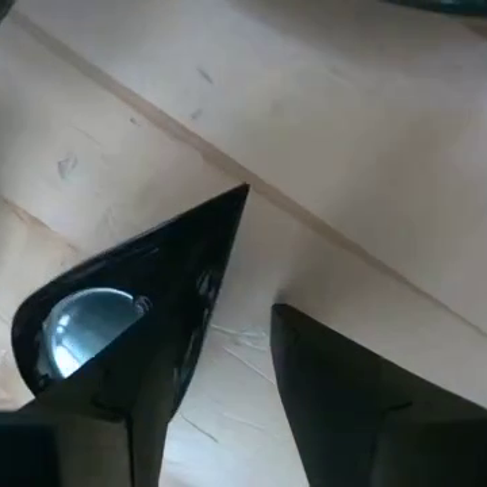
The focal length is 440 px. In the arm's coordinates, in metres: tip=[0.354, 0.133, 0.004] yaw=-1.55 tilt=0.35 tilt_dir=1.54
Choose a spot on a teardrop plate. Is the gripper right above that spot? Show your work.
Teardrop plate: pixel (103, 322)
Where the gripper would land: (224, 319)
Offset right in the picture ≈ -0.027 m
Offset up in the picture ≈ 0.002 m
Picture right, in the arm's axes = (cos(yaw), sin(yaw)) = (cos(-1.55), sin(-1.55)) = (0.021, -1.000)
Picture up, in the arm's axes = (-sin(yaw), cos(yaw)) = (1.000, 0.021)
Move = offset right * picture right + offset up * picture up = -0.027 * (0.021, -1.000) + 0.002 * (1.000, 0.021) = (0.001, 0.027) m
Target = tip + move = (0.354, 0.133) + (0.001, 0.027) = (0.355, 0.160) m
Distance to move = sqrt(0.001^2 + 0.027^2) = 0.027 m
Lined up (within 0.02 m)? 0.027 >= 0.02, so no
